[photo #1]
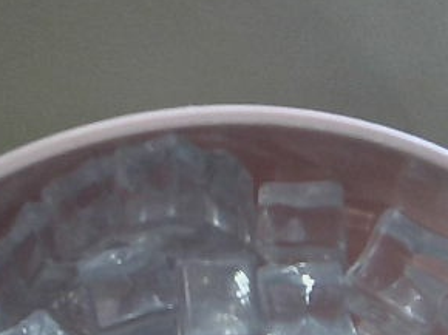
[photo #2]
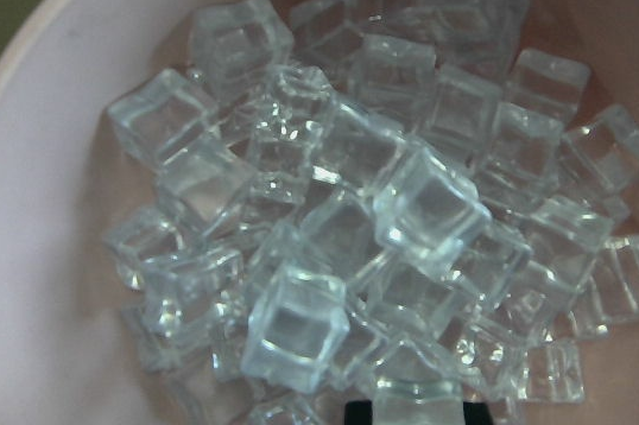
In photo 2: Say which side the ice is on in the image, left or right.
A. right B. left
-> B. left
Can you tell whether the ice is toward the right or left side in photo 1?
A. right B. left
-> A. right
